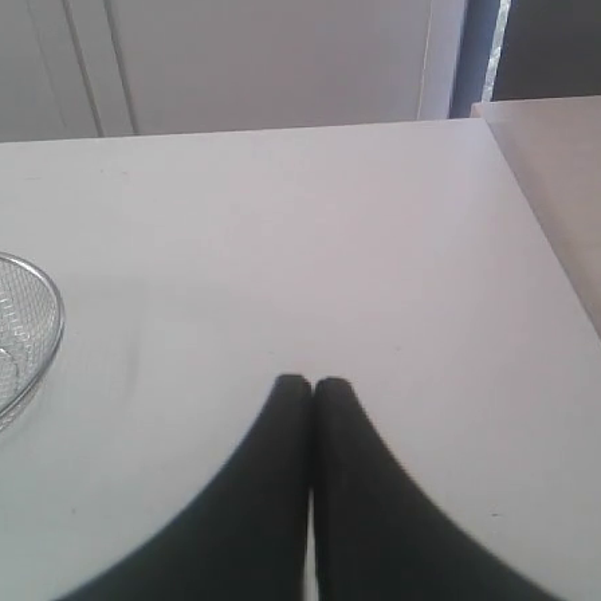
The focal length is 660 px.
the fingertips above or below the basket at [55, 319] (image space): below
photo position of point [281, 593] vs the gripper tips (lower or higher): lower
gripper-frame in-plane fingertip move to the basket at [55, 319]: left by 19 centimeters, down by 15 centimeters
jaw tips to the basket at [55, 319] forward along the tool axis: 35 centimeters
